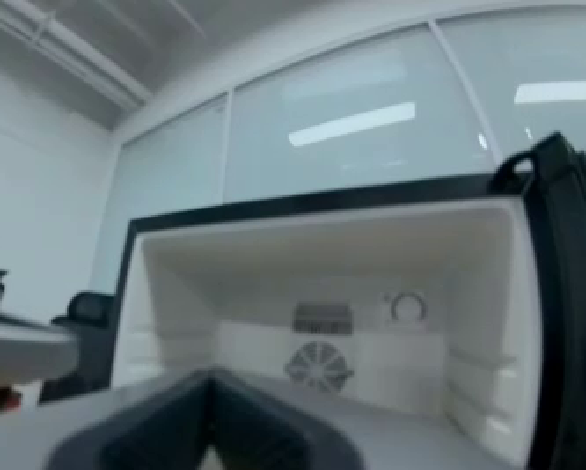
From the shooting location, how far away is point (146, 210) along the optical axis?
1380 mm

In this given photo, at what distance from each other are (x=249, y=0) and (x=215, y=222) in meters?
2.335

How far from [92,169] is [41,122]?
0.551 metres

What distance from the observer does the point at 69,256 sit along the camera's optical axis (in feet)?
4.486

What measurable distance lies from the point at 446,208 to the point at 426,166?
31.93 inches

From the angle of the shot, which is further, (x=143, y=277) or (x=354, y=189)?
(x=143, y=277)

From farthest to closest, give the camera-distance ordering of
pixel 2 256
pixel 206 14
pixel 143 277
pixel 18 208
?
pixel 206 14, pixel 18 208, pixel 2 256, pixel 143 277

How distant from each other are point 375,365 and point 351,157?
0.813 metres

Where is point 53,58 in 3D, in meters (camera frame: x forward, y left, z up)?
(1.137, 1.535, 1.288)

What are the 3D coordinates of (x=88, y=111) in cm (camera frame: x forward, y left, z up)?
(167.9, 164.9, 110.0)

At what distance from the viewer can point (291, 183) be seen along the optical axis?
1.070 meters

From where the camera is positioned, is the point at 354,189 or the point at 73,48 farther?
the point at 73,48

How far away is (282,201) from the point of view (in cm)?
23.6

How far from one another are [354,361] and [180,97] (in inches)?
74.93

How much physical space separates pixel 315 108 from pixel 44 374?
4.157 ft

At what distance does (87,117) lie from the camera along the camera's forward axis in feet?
5.448

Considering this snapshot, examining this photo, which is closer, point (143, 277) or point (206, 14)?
point (143, 277)

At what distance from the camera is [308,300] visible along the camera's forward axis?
0.407m

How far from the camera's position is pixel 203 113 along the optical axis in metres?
1.470

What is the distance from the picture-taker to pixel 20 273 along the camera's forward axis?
103.5 centimetres

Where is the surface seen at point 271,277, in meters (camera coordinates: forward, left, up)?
(0.420, 0.032, -0.067)

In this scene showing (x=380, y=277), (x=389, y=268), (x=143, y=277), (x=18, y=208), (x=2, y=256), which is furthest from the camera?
(x=18, y=208)

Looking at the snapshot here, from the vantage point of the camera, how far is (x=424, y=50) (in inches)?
41.16
